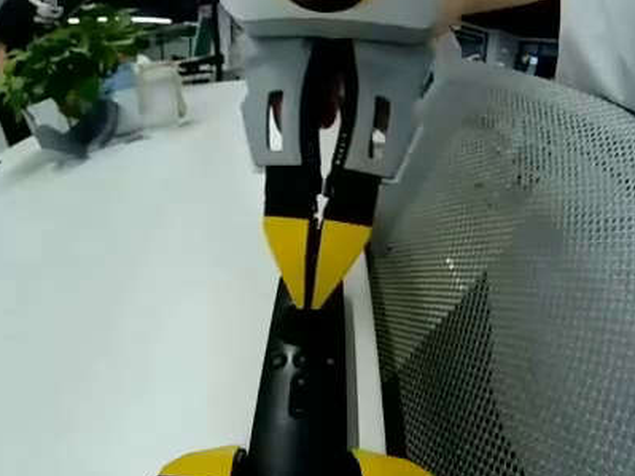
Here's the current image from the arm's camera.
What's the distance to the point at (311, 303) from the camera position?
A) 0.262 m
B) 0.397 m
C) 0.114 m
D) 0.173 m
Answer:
D
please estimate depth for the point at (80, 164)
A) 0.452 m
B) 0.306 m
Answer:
A
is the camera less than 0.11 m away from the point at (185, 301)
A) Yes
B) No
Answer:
B
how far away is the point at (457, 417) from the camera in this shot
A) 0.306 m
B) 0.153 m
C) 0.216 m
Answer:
B
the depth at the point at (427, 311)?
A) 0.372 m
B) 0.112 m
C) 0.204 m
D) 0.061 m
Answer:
C
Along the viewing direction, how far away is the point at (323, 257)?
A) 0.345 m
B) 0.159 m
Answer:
B
